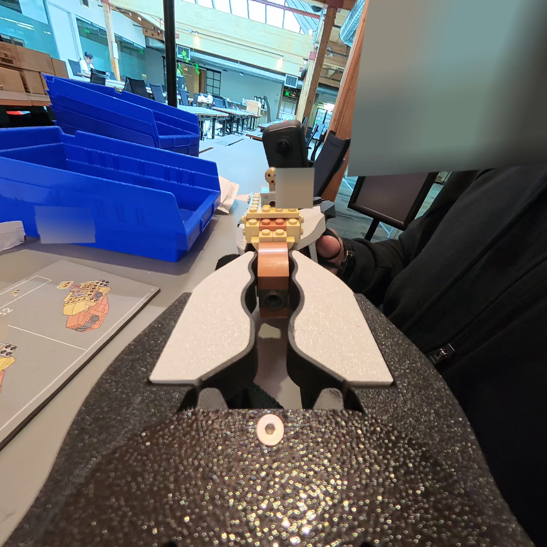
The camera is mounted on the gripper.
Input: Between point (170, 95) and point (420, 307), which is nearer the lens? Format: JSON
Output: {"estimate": "point (420, 307)"}
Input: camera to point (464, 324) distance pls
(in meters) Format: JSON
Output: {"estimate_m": 0.190}
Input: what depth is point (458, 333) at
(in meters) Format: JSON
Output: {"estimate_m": 0.193}
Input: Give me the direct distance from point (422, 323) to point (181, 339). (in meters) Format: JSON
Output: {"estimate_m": 0.235}
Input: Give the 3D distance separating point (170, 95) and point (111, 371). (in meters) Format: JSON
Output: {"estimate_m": 1.598}
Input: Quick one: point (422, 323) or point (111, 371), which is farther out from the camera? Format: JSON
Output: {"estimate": "point (422, 323)"}
